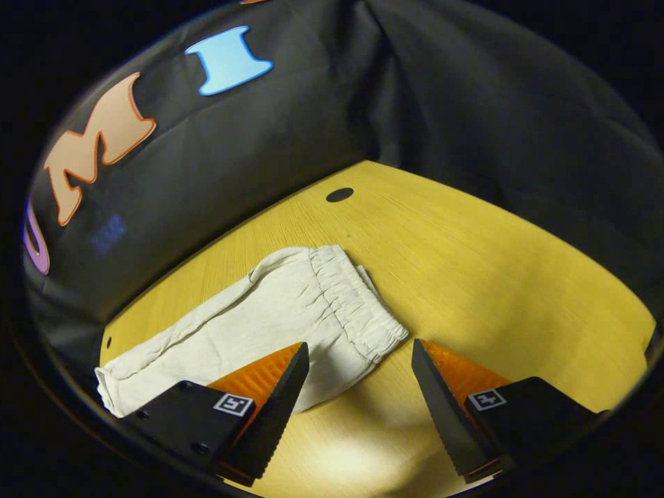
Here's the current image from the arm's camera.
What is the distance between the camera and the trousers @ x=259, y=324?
221 mm.
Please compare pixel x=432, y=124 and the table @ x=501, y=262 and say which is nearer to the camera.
The table @ x=501, y=262.
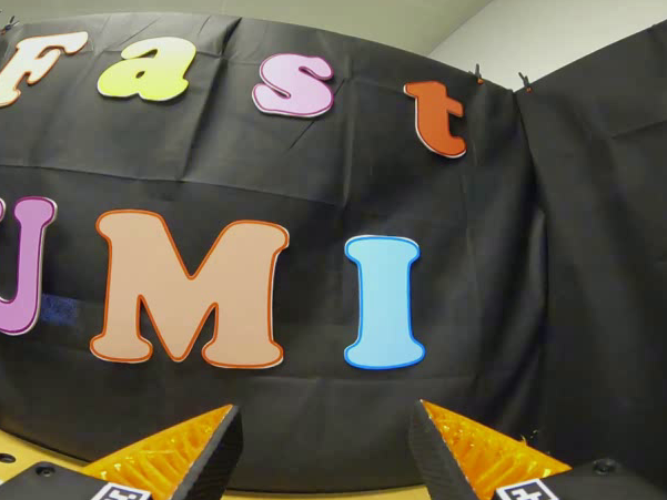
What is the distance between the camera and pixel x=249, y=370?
587 mm.
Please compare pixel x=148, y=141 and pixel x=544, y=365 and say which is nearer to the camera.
Pixel x=148, y=141.
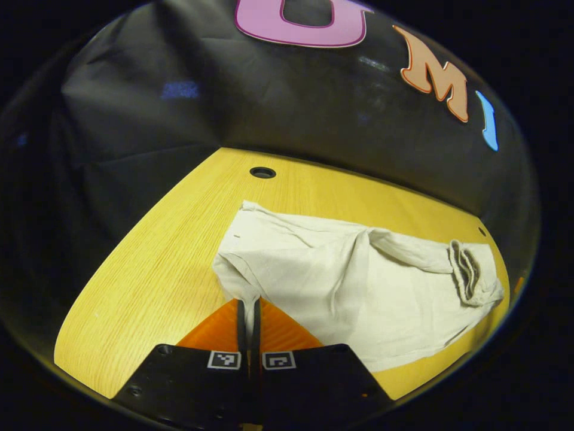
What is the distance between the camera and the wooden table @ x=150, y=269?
142 mm.
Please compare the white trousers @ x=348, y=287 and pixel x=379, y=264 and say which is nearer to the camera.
The white trousers @ x=348, y=287.
